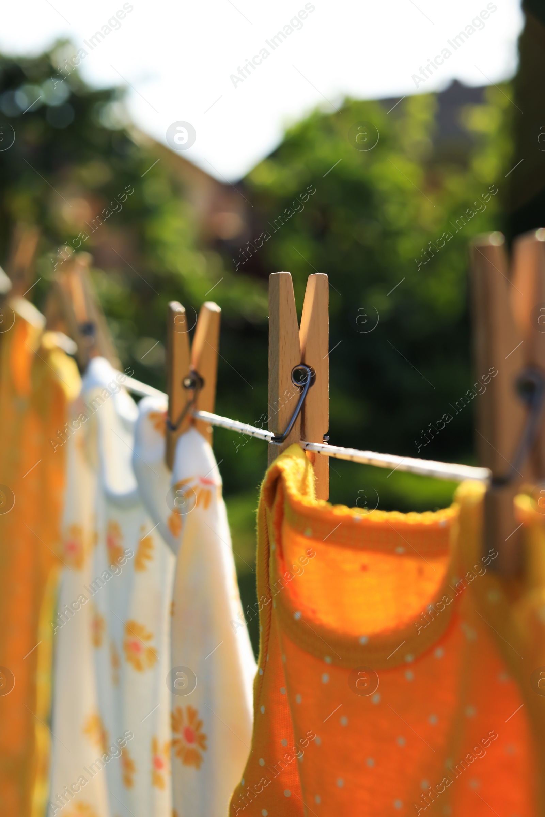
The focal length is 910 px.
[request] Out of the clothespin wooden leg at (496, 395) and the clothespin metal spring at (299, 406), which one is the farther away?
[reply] the clothespin metal spring
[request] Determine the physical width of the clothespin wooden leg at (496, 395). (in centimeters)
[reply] about 0.9 centimeters
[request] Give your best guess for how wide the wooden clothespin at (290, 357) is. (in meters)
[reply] about 0.018 meters
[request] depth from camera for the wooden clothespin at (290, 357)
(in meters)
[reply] about 0.274 meters
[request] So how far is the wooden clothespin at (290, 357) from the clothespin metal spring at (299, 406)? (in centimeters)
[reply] about 1.5 centimeters
